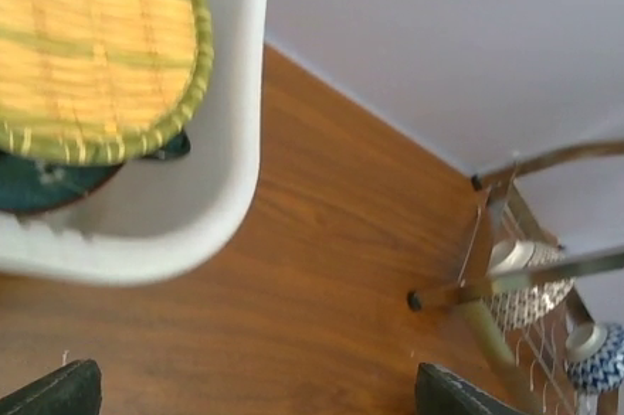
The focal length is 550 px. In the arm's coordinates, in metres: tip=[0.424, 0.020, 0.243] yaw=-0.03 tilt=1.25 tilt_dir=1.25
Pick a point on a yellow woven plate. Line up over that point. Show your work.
Yellow woven plate: at (56, 48)
Going straight down, the gripper lands at: (3, 413)
Offset right in the picture ≈ -0.031 m (measured parallel to the ground, though from here the point appears right of the landing spot)
Offset up in the picture ≈ 0.162 m
Picture right, in the arm's axes = (cos(yaw), sin(yaw)) = (cos(-0.03), sin(-0.03)) = (1.000, -0.030)
Picture up, in the arm's axes = (-sin(yaw), cos(yaw)) = (0.030, 1.000)
Move = offset right × picture right + offset up × picture up = -0.031 × (1.000, -0.030) + 0.162 × (0.030, 1.000) = (-0.026, 0.163) m
New position = tip + move = (0.424, 0.020) + (-0.026, 0.163) = (0.398, 0.183) m
Distance to move = √((-0.026)² + 0.163²) = 0.165 m
Lined up before the move (within 0.02 m)? 0.165 ≥ 0.02, so no
